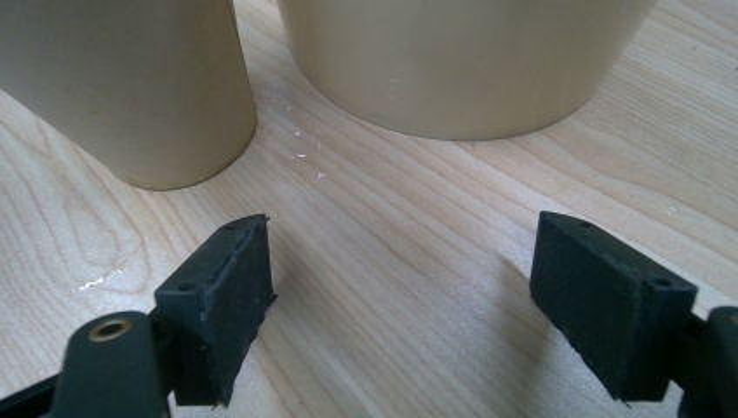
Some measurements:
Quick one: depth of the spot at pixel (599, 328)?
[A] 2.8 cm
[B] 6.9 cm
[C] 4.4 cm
B
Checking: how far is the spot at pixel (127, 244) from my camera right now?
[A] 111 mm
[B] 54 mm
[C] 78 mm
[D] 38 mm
A
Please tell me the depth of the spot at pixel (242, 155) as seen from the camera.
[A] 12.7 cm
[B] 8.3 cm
A
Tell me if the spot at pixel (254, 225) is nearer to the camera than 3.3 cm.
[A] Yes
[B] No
B
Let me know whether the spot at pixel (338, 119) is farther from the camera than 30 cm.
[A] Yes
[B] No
B
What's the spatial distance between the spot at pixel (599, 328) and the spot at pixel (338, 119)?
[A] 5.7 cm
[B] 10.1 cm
B
